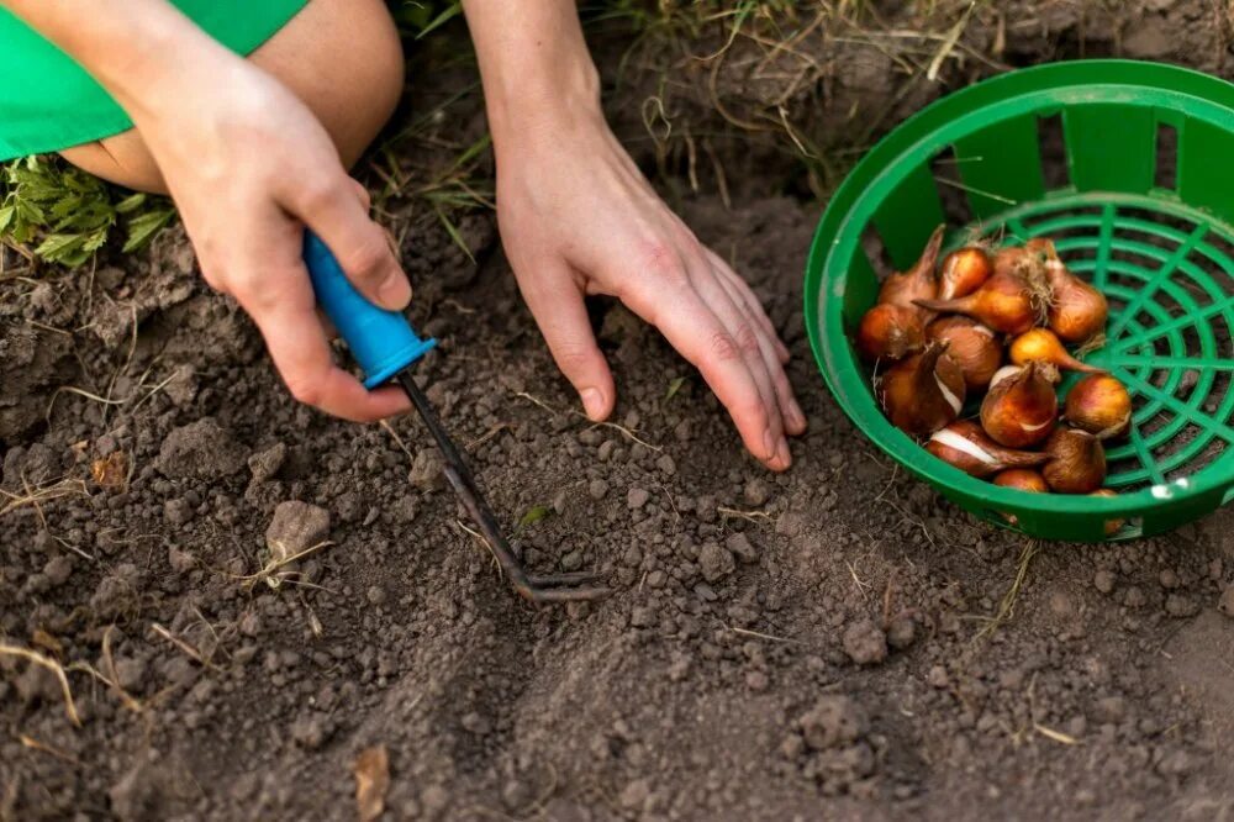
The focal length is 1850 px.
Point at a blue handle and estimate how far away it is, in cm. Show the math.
Position in the image: (362, 319)
Edges: (305, 232), (402, 368)
Span in the image = sqrt((402 - 305)**2 + (368 - 232)**2) = 167 px
True span ~ 6.6 cm
Depth = focal length * true span / span in the image = 1850 * 6.6 / 167 = 73.1 cm
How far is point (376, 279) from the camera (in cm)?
71.5
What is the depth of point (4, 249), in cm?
90.2
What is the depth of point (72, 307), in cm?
88.9
